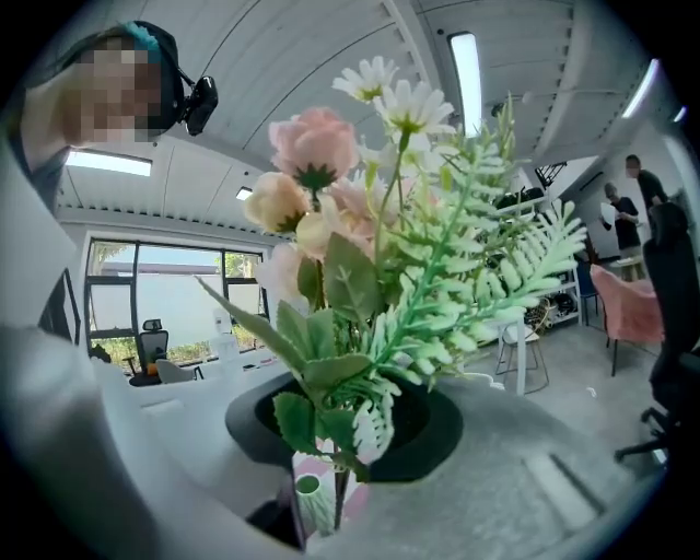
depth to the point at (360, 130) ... 1.5 meters
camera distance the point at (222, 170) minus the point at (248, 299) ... -1.8 meters
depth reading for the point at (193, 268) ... 2.5 meters
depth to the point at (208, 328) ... 2.5 meters
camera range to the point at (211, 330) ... 2.6 meters
